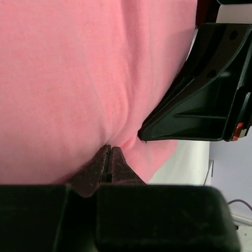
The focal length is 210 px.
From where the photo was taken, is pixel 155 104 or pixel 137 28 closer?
pixel 137 28

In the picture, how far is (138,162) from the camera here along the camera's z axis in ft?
0.57

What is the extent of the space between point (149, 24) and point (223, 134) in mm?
122

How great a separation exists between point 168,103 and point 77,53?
0.10m

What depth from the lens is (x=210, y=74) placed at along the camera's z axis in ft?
0.58

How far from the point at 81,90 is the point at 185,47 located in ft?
0.39

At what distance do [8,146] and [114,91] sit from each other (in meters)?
0.07

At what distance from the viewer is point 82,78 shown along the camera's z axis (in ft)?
0.37

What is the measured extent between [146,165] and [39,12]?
0.447 ft

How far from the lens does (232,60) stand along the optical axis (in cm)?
16.4

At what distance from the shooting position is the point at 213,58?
177 millimetres

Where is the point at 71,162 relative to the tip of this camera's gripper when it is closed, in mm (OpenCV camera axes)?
(-21, 3, -31)

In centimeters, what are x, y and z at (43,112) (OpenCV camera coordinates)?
(-4.0, -0.7, 9.8)

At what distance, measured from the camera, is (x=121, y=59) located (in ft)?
0.44

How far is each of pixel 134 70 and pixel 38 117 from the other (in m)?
0.07

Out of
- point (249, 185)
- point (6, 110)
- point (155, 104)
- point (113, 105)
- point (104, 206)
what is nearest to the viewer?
point (104, 206)

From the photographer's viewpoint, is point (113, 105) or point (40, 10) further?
point (113, 105)

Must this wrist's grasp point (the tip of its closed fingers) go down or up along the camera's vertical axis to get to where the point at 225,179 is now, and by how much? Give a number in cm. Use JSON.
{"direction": "down", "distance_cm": 19.7}

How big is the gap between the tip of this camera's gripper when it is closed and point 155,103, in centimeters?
6.0

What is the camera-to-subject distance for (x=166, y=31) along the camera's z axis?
158mm

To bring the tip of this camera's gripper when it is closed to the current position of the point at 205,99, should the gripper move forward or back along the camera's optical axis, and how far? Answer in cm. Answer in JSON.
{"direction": "forward", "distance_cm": 3.9}

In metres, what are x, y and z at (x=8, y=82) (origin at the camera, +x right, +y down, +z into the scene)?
(-0.049, -0.018, 0.084)

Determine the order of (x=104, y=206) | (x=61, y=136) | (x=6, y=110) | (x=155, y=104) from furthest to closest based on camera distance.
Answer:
(x=155, y=104), (x=61, y=136), (x=6, y=110), (x=104, y=206)

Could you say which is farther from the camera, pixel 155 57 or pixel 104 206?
pixel 155 57

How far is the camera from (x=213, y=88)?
0.606 ft

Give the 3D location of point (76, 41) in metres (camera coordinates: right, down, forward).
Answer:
(-0.026, -0.045, 0.108)

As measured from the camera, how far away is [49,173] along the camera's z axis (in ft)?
0.35
